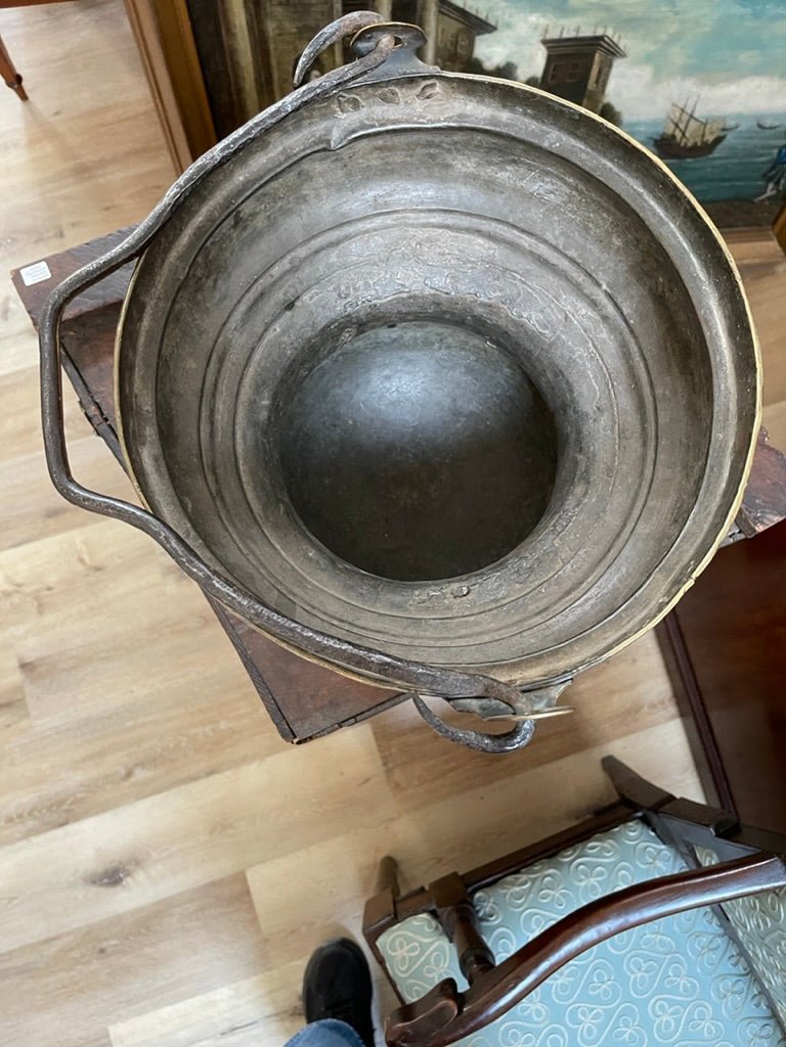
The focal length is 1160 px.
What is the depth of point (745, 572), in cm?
99.1
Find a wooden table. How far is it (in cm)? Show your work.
Pixel: (91, 380)
Edges: (45, 259), (325, 732)
Apparent size = √((325 − 45)² + (732 − 259)²) = 550 px
Actual size ≈ 38.3 cm
Depth = focal length × actual size ÷ apparent size = 1160 × 38.3 ÷ 550 = 80.8 cm
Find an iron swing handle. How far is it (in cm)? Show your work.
Pixel: (170, 536)
Edges: (160, 207), (459, 740)
Apparent size = √((459 − 160)² + (740 − 207)²) = 611 px
Actual size ≈ 32.7 cm
Depth = focal length × actual size ÷ apparent size = 1160 × 32.7 ÷ 611 = 62.1 cm
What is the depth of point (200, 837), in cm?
109.5
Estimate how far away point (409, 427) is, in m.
0.801
